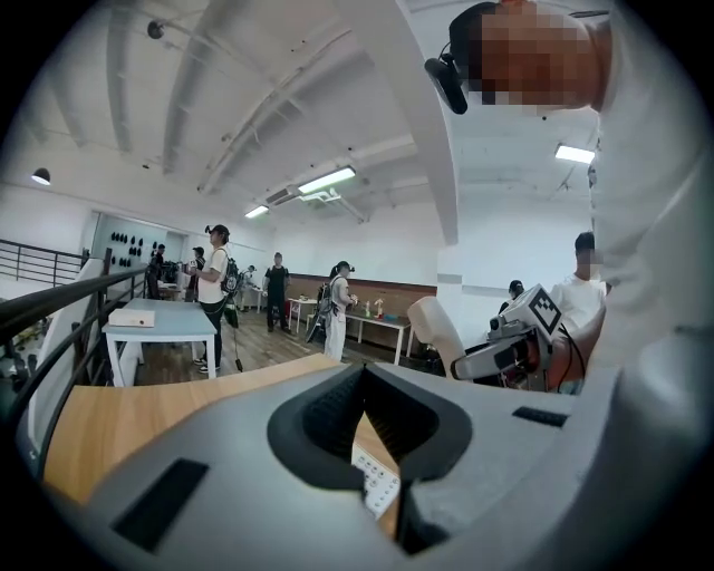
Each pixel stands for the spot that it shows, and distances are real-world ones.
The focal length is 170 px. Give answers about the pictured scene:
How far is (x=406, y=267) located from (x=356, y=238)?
139.9 cm

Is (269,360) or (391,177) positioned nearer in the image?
(269,360)

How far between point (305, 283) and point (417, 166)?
3877mm

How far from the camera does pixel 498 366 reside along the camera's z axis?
15.2 cm

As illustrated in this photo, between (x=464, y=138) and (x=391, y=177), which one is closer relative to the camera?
(x=464, y=138)

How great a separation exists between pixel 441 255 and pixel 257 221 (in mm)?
5709

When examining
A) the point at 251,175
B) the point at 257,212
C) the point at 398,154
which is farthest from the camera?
the point at 257,212

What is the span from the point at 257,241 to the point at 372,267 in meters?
4.24

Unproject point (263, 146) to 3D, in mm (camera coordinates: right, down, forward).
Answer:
(-1703, -2364, 2237)

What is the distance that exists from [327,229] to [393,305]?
2.65 metres

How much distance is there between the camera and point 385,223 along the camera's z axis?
11.577 feet

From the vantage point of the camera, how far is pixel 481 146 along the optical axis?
164.1 centimetres

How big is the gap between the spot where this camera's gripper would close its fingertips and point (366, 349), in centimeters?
334.5

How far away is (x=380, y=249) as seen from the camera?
3526 millimetres

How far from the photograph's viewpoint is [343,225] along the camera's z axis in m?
4.11

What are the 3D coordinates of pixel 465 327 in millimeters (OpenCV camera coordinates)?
(1774, 793, 2507)

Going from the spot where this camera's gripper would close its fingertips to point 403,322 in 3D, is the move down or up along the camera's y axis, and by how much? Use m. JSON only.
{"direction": "down", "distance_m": 0.649}

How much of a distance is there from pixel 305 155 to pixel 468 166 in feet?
8.96

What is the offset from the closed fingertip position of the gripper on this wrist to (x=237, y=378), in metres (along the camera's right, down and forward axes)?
(-0.517, 0.352, 0.430)

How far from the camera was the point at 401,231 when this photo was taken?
10.951 feet

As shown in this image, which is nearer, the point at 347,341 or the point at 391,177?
the point at 391,177

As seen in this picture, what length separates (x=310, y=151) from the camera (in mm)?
2366

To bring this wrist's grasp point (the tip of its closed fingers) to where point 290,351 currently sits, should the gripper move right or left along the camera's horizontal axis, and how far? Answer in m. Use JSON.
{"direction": "left", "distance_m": 1.175}

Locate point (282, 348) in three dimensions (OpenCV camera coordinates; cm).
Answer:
(-133.4, 117.0, 260.9)

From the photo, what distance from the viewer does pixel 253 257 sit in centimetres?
512.0

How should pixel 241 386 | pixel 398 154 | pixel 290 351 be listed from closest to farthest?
pixel 241 386 < pixel 398 154 < pixel 290 351

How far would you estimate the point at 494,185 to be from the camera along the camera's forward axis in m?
2.26
